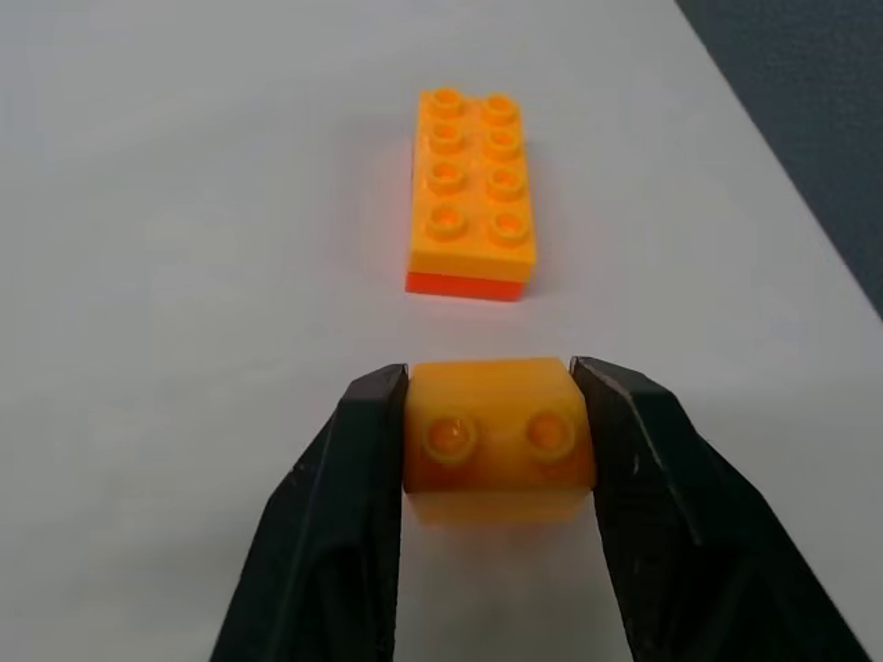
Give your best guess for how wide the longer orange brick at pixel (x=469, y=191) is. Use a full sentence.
To grasp the longer orange brick at pixel (x=469, y=191), the gripper must open about 32 mm.

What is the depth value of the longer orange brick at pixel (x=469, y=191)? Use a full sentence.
The distance from the camera to the longer orange brick at pixel (x=469, y=191) is 145 mm.

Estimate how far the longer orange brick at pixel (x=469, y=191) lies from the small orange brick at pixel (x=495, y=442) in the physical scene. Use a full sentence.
The distance separating the small orange brick at pixel (x=495, y=442) and the longer orange brick at pixel (x=469, y=191) is roughly 83 mm.

